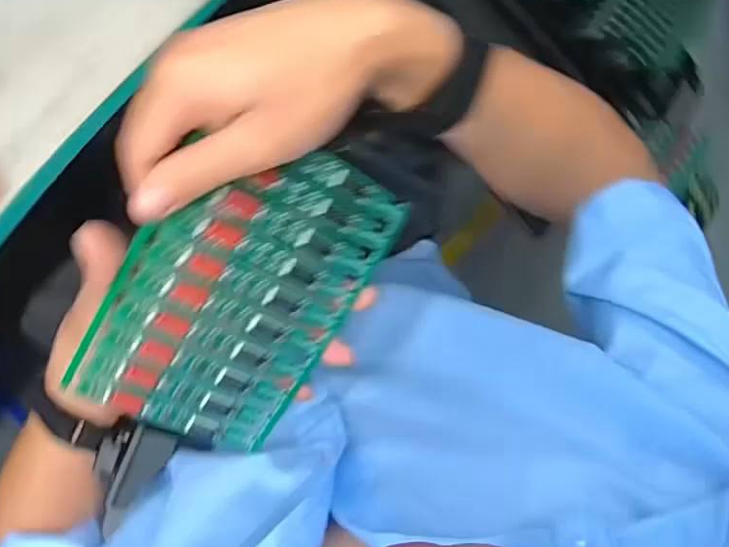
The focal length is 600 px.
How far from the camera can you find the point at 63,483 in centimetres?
33.6

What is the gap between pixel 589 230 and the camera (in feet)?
1.094

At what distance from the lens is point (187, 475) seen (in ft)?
1.112

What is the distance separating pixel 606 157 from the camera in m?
0.329

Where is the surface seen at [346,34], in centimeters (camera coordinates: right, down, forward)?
(-0.4, -9.7, 23.0)

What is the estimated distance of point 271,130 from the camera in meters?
0.232

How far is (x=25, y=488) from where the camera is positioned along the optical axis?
1.099 feet

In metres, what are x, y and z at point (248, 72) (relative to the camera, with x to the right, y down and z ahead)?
(-0.043, -0.078, 0.219)

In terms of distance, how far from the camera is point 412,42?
24.3cm

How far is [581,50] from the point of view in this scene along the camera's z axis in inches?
26.16

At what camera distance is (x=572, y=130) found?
312mm

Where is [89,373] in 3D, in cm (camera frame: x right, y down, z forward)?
(-13.4, 5.2, 26.9)
